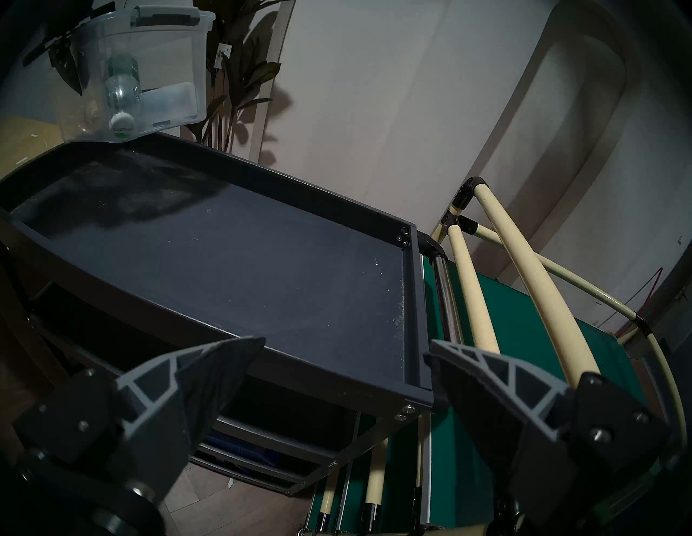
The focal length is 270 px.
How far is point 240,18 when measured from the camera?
3.622ft

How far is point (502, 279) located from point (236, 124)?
2.464 meters

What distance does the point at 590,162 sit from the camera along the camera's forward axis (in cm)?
160.2

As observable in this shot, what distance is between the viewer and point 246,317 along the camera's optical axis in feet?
1.005

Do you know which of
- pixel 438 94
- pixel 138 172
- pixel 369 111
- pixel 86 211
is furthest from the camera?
pixel 369 111

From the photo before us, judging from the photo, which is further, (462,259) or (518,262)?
(462,259)

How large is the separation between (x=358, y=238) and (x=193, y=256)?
29.1cm

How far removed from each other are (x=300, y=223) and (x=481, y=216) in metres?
1.931

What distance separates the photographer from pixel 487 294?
64.4cm

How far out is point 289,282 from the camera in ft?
1.215

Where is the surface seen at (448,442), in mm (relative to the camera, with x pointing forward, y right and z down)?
(307, 136, 228)

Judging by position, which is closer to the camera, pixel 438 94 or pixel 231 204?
pixel 231 204

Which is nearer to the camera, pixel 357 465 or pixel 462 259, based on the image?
pixel 462 259

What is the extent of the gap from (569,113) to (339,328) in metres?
2.266

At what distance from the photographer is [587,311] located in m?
2.274

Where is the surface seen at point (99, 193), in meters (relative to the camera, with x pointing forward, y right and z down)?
(0.371, -0.404, -0.119)

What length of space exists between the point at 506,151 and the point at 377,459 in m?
2.024

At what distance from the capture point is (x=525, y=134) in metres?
1.619

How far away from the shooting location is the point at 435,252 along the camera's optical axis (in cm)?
48.4

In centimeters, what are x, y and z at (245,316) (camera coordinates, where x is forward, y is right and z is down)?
(30.7, -11.4, 6.1)

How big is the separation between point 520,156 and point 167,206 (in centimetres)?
214.6

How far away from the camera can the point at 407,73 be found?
146.4 centimetres

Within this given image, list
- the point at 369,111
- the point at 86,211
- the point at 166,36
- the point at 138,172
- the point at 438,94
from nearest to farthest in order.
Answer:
the point at 166,36, the point at 86,211, the point at 138,172, the point at 438,94, the point at 369,111
